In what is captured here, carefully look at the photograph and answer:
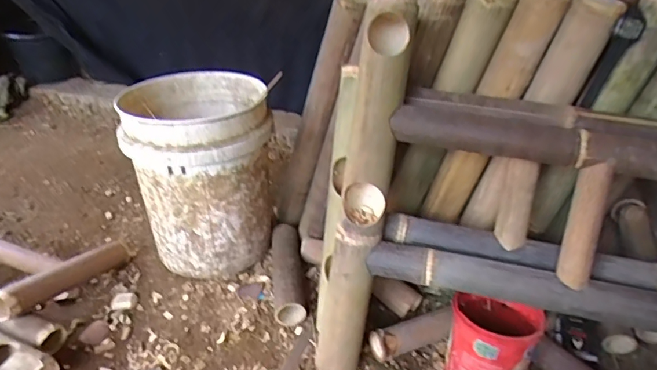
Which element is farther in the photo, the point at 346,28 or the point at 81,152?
the point at 81,152

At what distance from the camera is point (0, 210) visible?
1.216m

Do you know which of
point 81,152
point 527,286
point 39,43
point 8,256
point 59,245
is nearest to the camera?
point 527,286

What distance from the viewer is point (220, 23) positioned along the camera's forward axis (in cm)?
188.6

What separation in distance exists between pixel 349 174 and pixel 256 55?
127.5 centimetres

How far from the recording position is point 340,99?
811 millimetres

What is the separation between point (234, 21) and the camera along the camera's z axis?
185.8cm

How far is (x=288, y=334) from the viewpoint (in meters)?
0.892

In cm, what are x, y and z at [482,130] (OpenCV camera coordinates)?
(23.4, -8.2, 70.6)

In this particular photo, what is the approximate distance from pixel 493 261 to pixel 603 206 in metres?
0.179

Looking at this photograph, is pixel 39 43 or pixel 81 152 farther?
pixel 39 43

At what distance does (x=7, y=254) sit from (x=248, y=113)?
590 mm

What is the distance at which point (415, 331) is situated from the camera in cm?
84.3

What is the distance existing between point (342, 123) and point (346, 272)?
250 millimetres

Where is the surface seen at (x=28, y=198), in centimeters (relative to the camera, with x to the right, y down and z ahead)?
(-81.9, 3.6, 126.7)

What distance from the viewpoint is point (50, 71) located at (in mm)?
1856

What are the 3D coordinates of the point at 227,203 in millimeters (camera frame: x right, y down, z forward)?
(-201, 36, 922)

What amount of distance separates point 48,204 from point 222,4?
1.017 metres

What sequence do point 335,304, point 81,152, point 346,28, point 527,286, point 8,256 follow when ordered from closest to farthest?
1. point 527,286
2. point 335,304
3. point 346,28
4. point 8,256
5. point 81,152

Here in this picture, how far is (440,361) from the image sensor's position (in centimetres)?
84.3

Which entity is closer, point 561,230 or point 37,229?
point 561,230

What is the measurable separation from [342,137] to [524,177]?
12.09 inches

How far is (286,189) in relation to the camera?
3.743 ft
